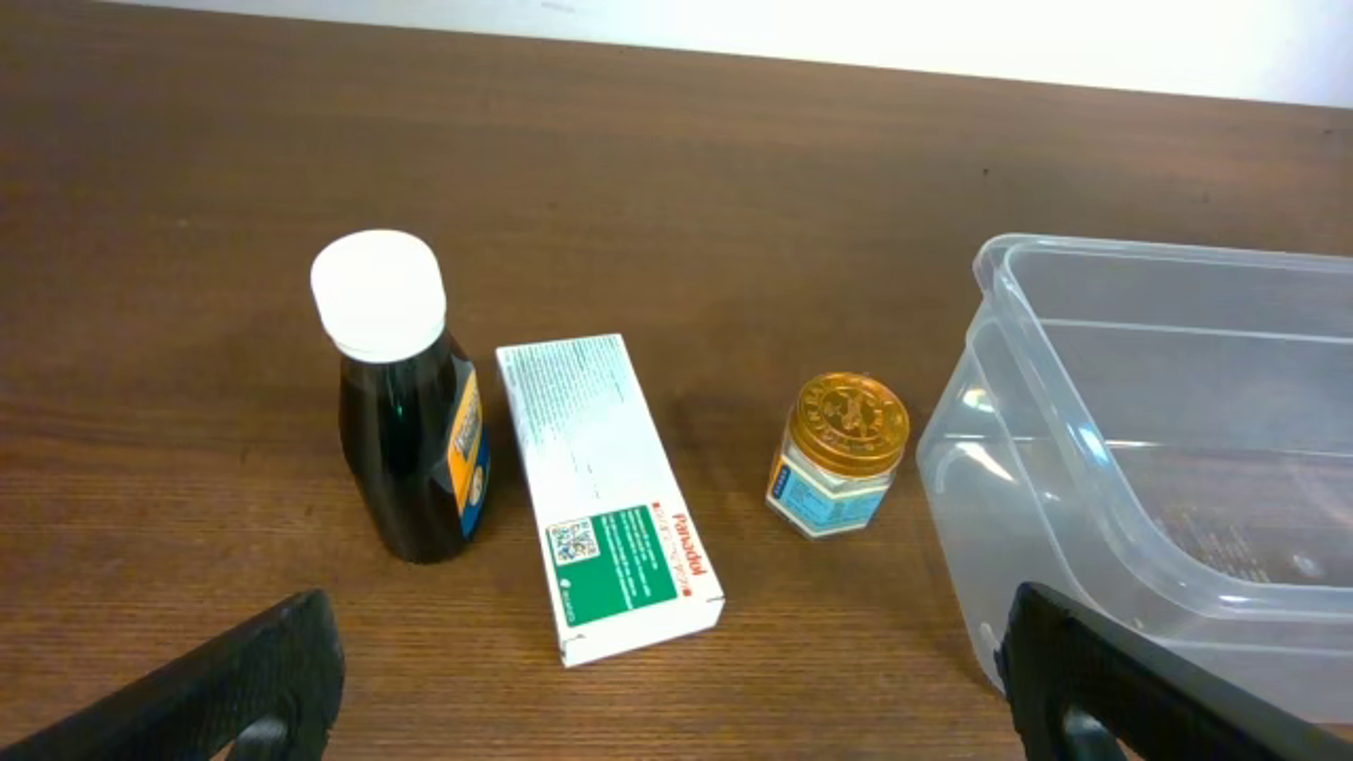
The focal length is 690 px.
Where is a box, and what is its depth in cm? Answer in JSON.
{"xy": [637, 592], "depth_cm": 20.7}
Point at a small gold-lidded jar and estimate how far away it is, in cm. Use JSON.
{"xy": [842, 444], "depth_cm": 22.6}
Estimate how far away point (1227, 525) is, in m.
0.278
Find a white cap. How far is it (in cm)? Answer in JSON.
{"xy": [373, 273], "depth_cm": 17.1}
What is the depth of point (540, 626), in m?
0.223
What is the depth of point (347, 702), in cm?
20.1
